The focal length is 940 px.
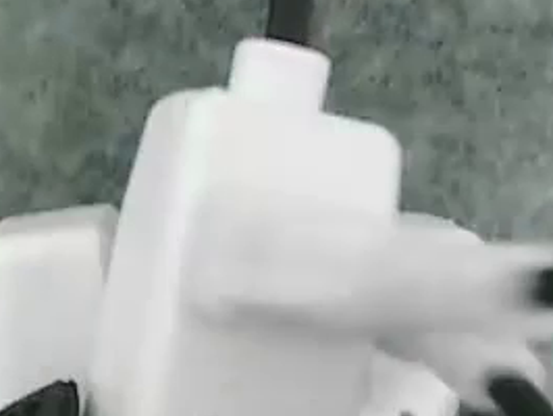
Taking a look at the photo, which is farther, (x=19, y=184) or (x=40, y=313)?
(x=19, y=184)

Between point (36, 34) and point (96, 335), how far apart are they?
0.05m

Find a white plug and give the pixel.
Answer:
(383,267)

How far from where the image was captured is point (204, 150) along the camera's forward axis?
10.7cm

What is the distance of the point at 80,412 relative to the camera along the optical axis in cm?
12.6

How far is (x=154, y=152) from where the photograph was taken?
0.373 feet

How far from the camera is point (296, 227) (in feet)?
0.37

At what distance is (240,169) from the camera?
10.9cm

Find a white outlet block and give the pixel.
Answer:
(246, 381)

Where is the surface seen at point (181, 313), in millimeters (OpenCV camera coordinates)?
(-11, 12, 111)

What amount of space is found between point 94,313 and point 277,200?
0.03 meters

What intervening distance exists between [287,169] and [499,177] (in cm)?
6.2

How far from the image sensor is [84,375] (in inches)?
5.05

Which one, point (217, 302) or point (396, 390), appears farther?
point (396, 390)

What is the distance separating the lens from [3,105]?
14.7 centimetres

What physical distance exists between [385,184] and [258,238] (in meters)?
0.02

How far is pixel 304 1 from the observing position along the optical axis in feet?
0.42

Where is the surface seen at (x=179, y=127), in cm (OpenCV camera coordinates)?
(-1.1, -0.9, 10.8)
